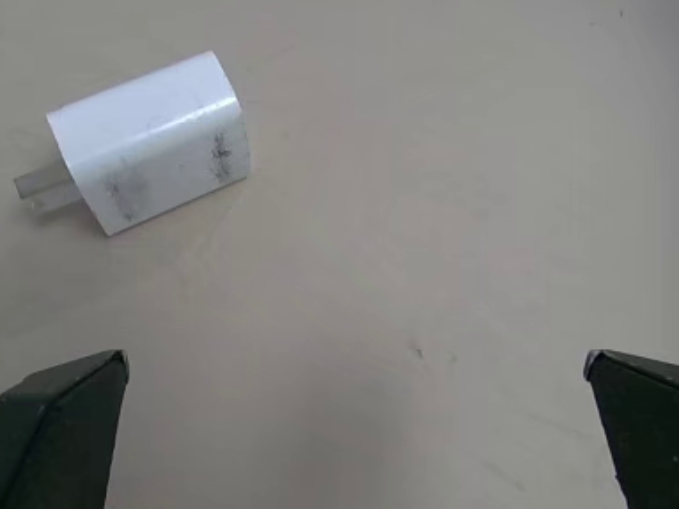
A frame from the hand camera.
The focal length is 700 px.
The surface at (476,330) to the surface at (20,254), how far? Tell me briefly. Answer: About 120 mm.
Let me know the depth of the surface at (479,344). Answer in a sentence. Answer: It's 180 mm away.
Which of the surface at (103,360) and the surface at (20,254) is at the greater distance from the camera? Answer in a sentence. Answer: That's the surface at (20,254).
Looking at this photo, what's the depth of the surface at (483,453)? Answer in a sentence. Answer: It's about 168 mm away.
